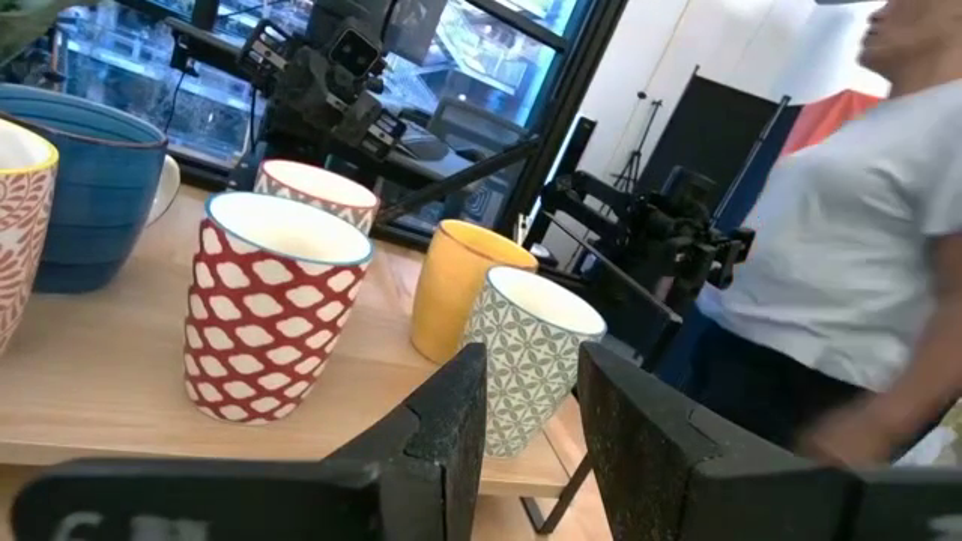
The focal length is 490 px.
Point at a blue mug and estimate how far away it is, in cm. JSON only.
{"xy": [117, 178], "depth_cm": 27.4}
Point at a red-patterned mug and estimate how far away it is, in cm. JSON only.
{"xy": [281, 257], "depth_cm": 21.3}
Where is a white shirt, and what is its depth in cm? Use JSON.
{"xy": [830, 301], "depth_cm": 76.4}
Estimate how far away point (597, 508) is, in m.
0.382
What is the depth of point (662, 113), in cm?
307.1
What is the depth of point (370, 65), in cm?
51.5
